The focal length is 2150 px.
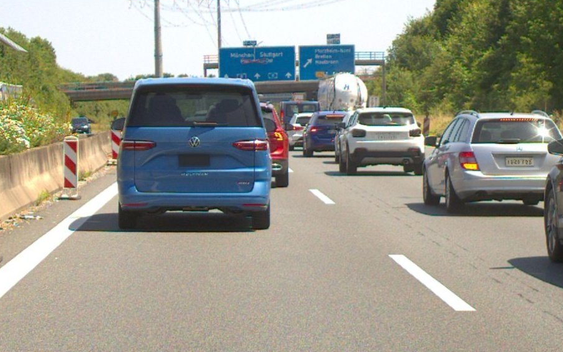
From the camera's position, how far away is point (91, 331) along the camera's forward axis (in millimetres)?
14491

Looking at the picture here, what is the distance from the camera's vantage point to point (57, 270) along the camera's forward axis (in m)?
20.0

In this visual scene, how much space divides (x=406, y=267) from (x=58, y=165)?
16.8m

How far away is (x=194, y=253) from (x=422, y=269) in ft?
9.33

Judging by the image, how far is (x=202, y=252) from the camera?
22333 millimetres

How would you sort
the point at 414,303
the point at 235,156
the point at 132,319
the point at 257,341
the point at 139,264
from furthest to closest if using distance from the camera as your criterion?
the point at 235,156, the point at 139,264, the point at 414,303, the point at 132,319, the point at 257,341

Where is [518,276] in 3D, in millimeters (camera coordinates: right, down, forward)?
(2118, 894, 19296)

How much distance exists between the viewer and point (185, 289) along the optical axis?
17.8 m

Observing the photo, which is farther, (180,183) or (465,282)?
(180,183)

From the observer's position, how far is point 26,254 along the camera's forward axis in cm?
2146

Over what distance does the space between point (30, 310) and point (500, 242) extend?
915 centimetres

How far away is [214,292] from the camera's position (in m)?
17.6

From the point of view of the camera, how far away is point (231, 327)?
48.9ft

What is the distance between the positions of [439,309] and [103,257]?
595 cm

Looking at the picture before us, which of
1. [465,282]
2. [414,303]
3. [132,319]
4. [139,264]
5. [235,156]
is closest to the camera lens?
[132,319]

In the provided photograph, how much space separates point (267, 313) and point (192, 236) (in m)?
9.21

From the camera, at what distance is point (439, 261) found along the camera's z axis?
2126 centimetres

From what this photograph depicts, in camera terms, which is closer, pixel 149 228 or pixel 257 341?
pixel 257 341

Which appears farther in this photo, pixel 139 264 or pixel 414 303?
pixel 139 264

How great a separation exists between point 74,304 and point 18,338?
254 centimetres

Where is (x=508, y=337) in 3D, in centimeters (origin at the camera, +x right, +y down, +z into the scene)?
(149, 105, 1415)

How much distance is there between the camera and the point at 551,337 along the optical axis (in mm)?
14146

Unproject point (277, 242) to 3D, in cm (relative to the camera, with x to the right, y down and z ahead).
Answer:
(-5, 73, 2395)
